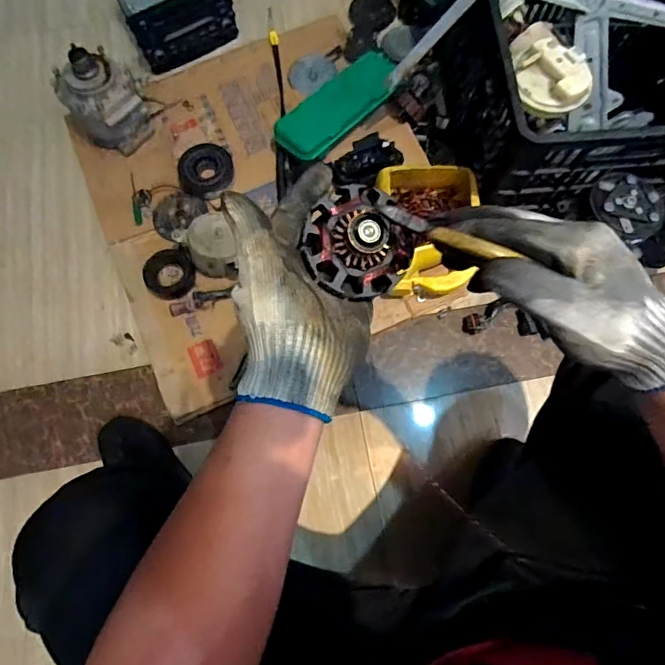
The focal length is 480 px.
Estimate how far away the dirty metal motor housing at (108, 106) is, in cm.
92.1
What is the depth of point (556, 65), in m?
0.711
